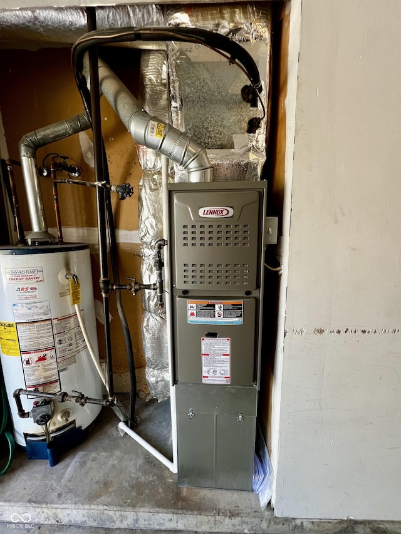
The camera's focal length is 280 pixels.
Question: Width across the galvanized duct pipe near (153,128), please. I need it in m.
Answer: 0.113

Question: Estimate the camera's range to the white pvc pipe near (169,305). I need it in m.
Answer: 0.979

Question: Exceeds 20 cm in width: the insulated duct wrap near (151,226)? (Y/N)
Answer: N

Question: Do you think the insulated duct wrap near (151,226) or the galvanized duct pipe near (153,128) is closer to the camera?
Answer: galvanized duct pipe

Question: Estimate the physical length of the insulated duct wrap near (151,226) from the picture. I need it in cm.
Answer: 161.7

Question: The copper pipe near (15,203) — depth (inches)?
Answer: 53.0

